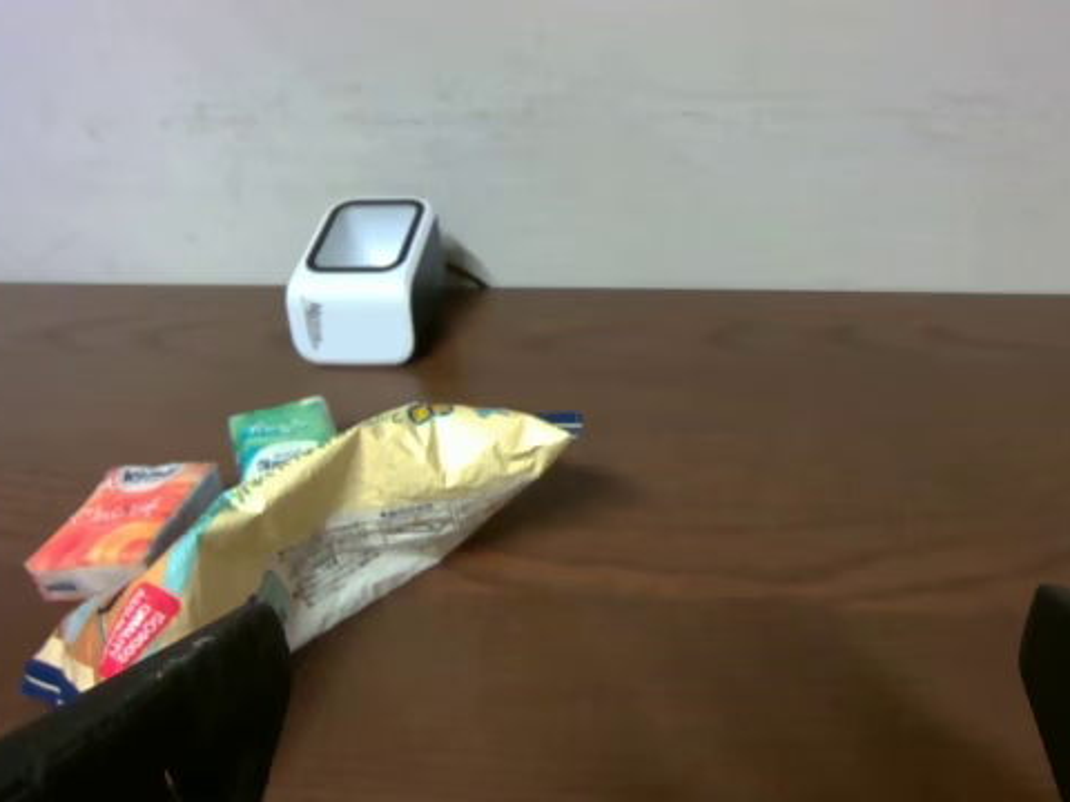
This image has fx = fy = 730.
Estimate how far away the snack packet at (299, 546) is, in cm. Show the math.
Actual size ≈ 20.9 cm
Endpoints: (50, 699), (520, 412)
Apparent size = √((520 - 50)² + (699 - 412)²) = 551 px
Distance = focal length · actual size / apparent size = 730 · 20.9 / 551 = 27.7 cm
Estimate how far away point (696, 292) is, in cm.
60.0
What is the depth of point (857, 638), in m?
0.297
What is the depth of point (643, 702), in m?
0.275
